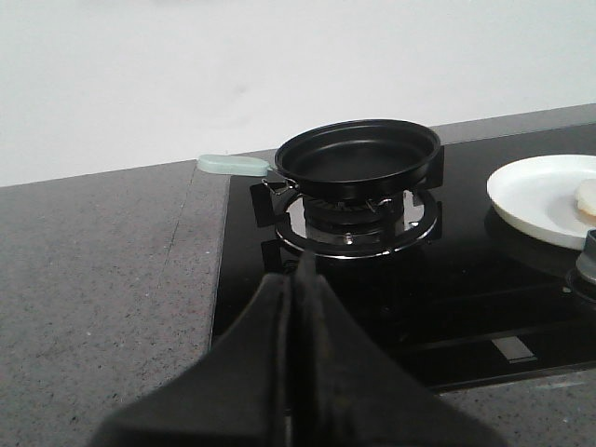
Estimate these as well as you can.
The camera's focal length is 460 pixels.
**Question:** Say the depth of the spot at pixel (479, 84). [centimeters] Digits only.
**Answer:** 74.8

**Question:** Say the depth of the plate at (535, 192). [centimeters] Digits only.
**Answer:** 50.2

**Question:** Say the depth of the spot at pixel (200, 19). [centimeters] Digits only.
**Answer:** 66.2

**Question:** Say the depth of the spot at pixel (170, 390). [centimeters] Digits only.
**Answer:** 6.1

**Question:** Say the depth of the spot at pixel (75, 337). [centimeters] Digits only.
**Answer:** 39.5

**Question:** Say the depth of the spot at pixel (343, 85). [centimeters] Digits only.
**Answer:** 72.7

